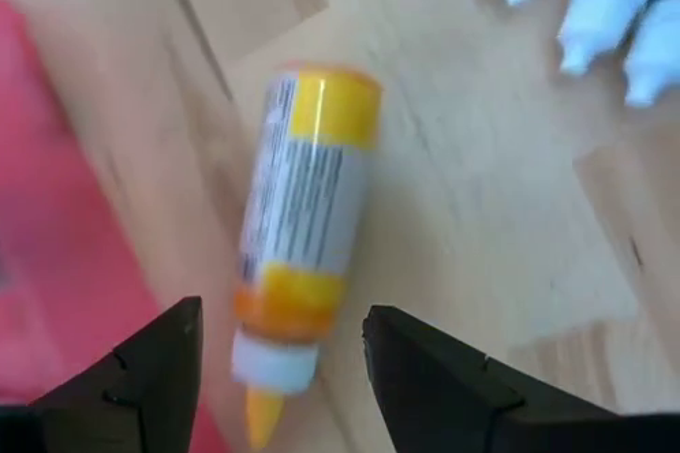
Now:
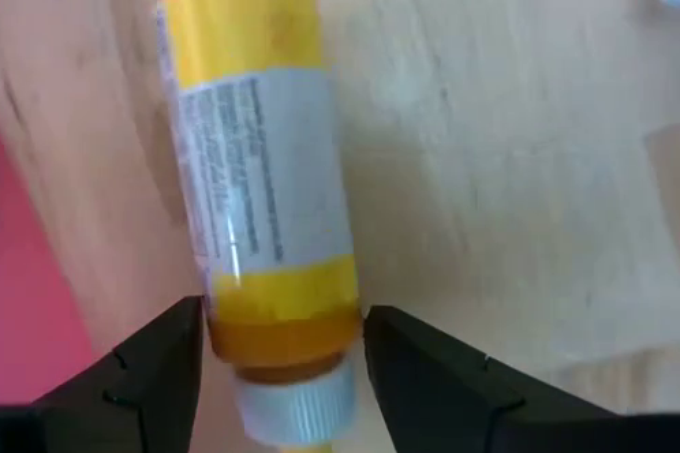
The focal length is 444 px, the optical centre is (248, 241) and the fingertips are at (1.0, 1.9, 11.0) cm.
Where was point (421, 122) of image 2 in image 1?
[409, 164]
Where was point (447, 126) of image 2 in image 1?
[429, 165]
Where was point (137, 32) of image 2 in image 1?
[202, 115]
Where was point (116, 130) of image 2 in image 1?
[188, 181]
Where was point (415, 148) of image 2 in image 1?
[409, 183]
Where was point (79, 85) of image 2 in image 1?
[162, 150]
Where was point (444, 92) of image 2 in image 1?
[425, 141]
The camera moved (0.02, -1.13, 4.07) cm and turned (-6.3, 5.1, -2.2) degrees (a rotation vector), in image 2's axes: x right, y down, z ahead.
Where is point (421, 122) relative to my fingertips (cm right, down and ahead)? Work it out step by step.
Match in image 1: (409, 164)
Lens distortion: small
With the camera's turn undone = (409, 164) rotated by (6.3, -5.1, 2.2) degrees = (373, 121)
Disparity in x = 373 − 421 = -48 px
Pixels from centre = 373 − 248 = 125 px
Depth = (focal length × move right − pixels from centre × move ahead) ÷ disparity = (444 × 0.02 − 125 × 4.07) ÷ (-48) = (8.88 − 508.75) ÷ (-48) = -499.87 ÷ (-48) = 10.4 cm
Right of the camera = (x − centre x) × depth ÷ focal length = (421 − 248) × 10.4 ÷ 444 = 4.1 cm
Down from the camera = (y − centre y) × depth ÷ focal length = (122 − 241) × 10.4 ÷ 444 = -2.8 cm
From the fingertips = (right, down, depth) − fingertips = (4.1, -2.8, 10.4) − (1.0, 1.9, 11.0) = (3.1, -4.7, -0.6) cm
Is that point where the fingertips would close? no
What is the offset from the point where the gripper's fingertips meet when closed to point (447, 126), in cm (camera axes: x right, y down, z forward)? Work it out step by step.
Match in image 1: (429, 165)
Lens distortion: small
With the camera's turn undone = (429, 165) rotated by (6.3, -5.1, 2.2) degrees = (392, 123)
Disparity in x = 392 − 447 = -55 px
Pixels from centre = 392 − 248 = 144 px
Depth = (focal length × move right − pixels from centre × move ahead) ÷ disparity = (444 × 0.02 − 144 × 4.07) ÷ (-55) = (8.88 − 586.08) ÷ (-55) = -577.2 ÷ (-55) = 10.5 cm
Right of the camera = (x − centre x) × depth ÷ focal length = (447 − 248) × 10.5 ÷ 444 = 4.7 cm
Down from the camera = (y − centre y) × depth ÷ focal length = (126 − 241) × 10.5 ÷ 444 = -2.7 cm
From the fingertips = (right, down, depth) − fingertips = (4.7, -2.7, 10.5) − (1.0, 1.9, 11.0) = (3.7, -4.6, -0.5) cm
Is that point where the fingertips would close? no
